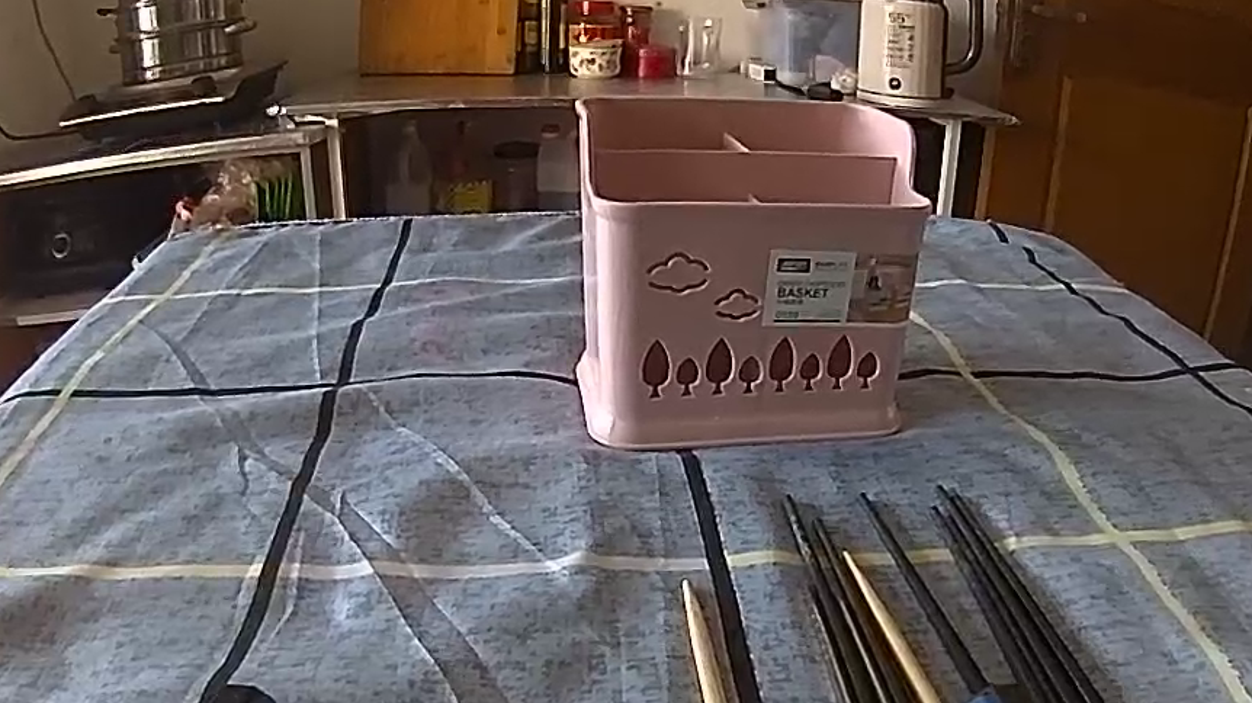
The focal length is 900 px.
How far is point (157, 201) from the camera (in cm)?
138.0
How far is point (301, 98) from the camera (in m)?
1.324
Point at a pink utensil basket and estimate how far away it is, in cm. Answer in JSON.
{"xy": [745, 237], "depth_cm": 35.4}
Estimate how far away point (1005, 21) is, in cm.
135.1
